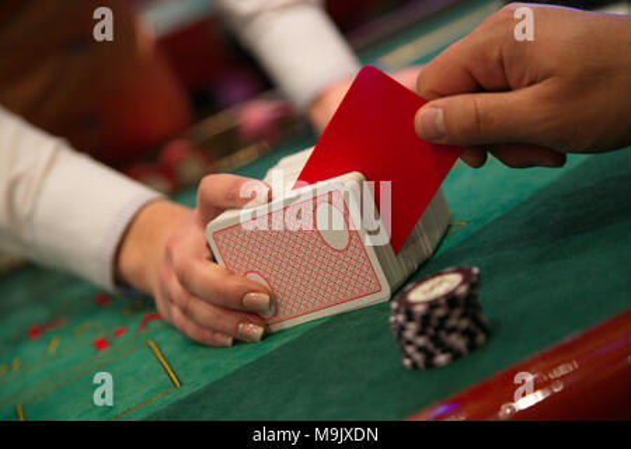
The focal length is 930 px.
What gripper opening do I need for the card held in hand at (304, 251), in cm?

7.3

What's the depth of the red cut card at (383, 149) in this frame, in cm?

45.9

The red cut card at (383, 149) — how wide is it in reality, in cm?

7.1

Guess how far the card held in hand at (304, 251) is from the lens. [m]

0.465

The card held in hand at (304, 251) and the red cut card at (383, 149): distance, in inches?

2.5

